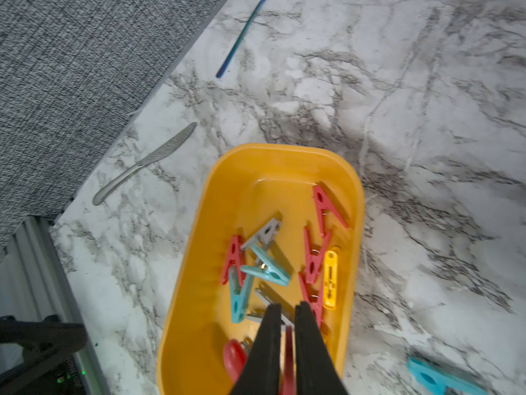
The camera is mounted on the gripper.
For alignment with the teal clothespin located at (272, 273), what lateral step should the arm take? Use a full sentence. Taken left-right from the claw, the teal clothespin located at (272, 273) is located 18 millimetres left.
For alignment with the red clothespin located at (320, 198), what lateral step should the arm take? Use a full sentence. Taken left-right from the claw, the red clothespin located at (320, 198) is located 36 millimetres right.
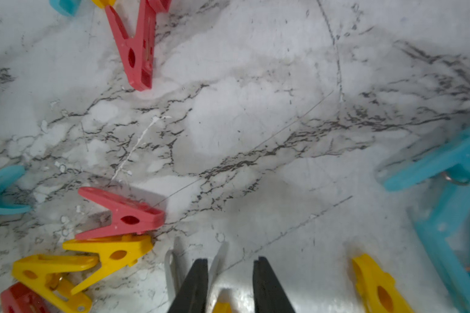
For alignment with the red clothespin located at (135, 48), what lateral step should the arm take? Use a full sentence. Taken left-right from the claw, the red clothespin located at (135, 48) is located 58 millimetres left.
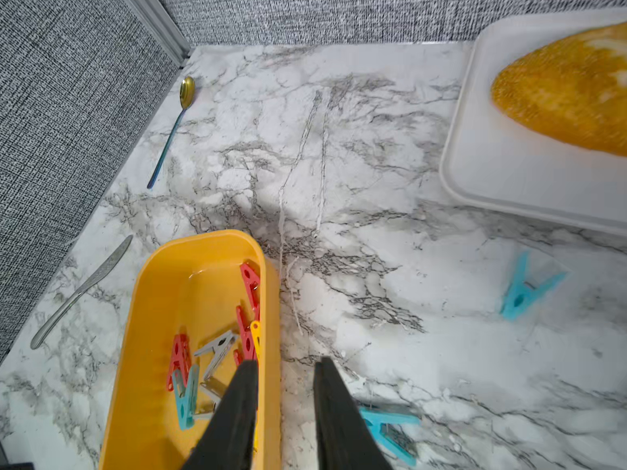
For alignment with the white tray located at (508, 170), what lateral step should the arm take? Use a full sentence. Taken left-right from the claw, the white tray is located 211 millimetres right.
